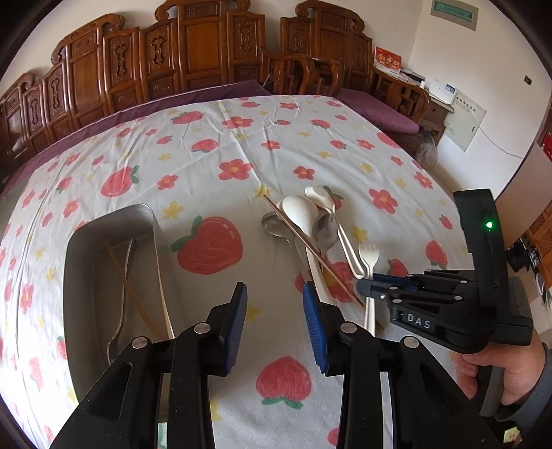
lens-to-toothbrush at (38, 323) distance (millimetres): No toothbrush in view
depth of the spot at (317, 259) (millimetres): 234
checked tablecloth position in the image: Not found
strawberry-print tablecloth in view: True
